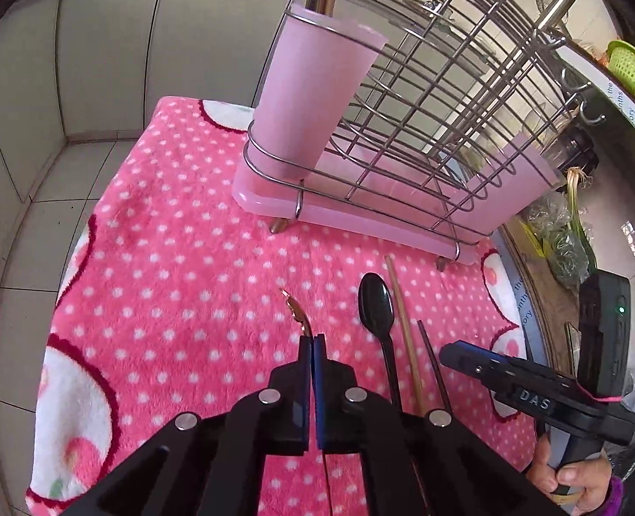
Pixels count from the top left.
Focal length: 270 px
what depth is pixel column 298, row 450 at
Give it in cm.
6.2 centimetres

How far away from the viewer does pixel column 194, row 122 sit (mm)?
242 millimetres

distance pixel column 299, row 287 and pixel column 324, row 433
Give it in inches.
5.5 inches

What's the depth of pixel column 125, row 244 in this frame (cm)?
16.0 centimetres

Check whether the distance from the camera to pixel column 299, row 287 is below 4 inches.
no

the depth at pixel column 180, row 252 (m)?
0.177 metres

